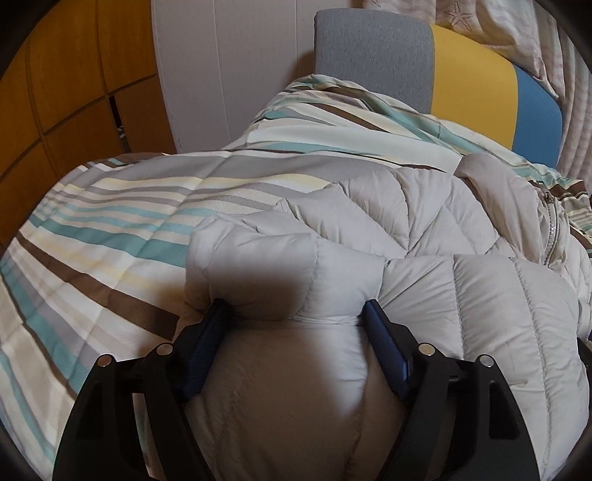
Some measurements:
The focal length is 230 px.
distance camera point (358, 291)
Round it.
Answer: 10 centimetres
